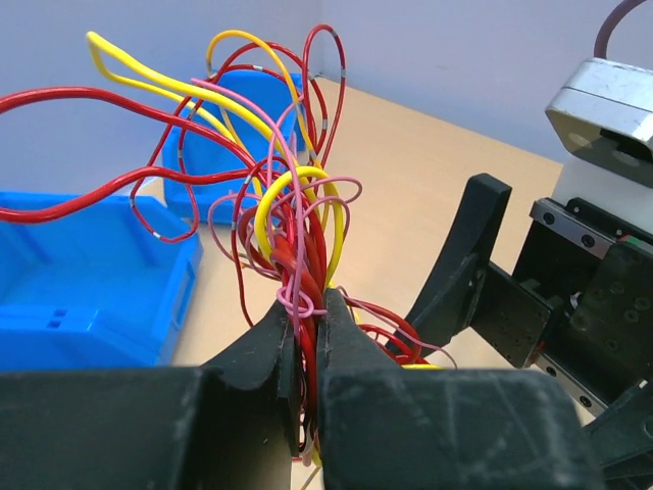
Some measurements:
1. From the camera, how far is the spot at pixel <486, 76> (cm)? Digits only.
66.1
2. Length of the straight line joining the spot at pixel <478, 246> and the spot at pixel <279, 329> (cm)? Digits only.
13.3
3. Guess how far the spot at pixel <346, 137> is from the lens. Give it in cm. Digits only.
68.4
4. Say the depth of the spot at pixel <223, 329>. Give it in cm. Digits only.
44.3
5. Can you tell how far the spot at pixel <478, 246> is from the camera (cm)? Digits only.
19.9
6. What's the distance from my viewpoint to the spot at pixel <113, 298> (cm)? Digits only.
46.1
